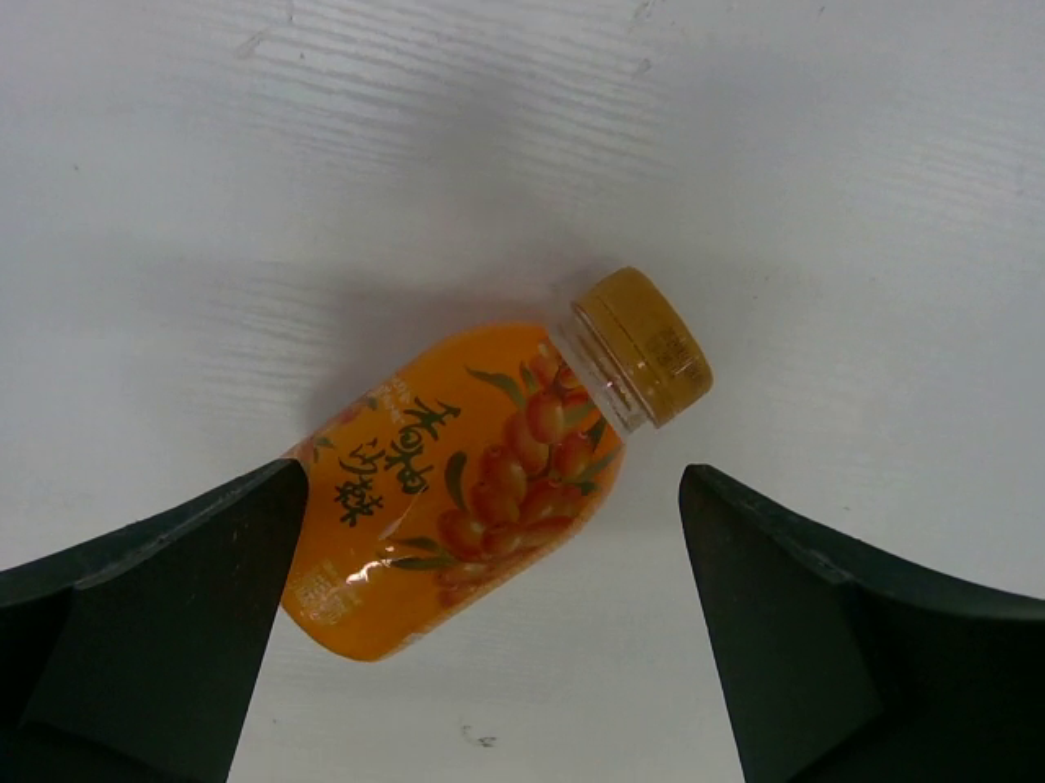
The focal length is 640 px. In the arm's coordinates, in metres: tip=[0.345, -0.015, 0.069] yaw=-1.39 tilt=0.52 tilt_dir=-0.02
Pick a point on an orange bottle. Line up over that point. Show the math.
Orange bottle: at (466, 498)
Where the gripper would land: (492, 474)
Gap right in the image: about -0.006 m
Gap up in the image: about -0.001 m
Image right, in the arm's axes = (cos(yaw), sin(yaw)) = (cos(-1.39), sin(-1.39)) = (0.180, -0.984)
Image up, in the arm's axes = (-sin(yaw), cos(yaw)) = (0.984, 0.180)
Move = gap right * image right + gap up * image up = -0.006 * (0.180, -0.984) + (-0.001) * (0.984, 0.180) = (-0.002, 0.006) m
Goal = tip + move = (0.345, -0.015) + (-0.002, 0.006) = (0.343, -0.009) m
Length of the move = sqrt((-0.002)^2 + 0.006^2) = 0.006 m
Already lined up (within 0.02 m)? 0.006 < 0.02, so yes
